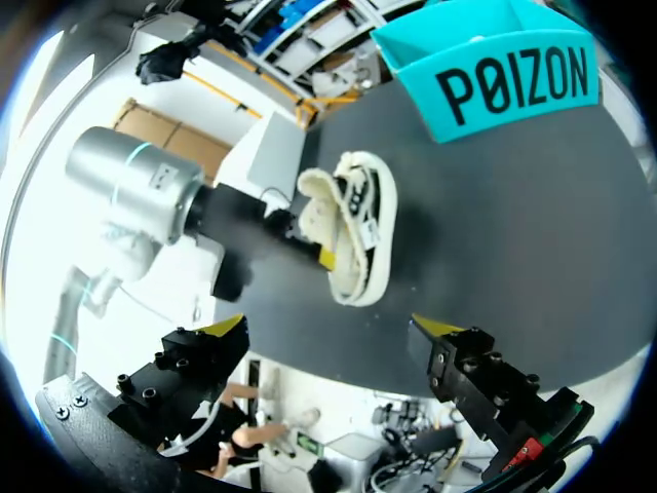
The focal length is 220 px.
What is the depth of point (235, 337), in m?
0.091
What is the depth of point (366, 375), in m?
0.269
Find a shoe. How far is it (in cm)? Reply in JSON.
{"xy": [350, 213], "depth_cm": 26.7}
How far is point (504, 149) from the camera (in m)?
0.219
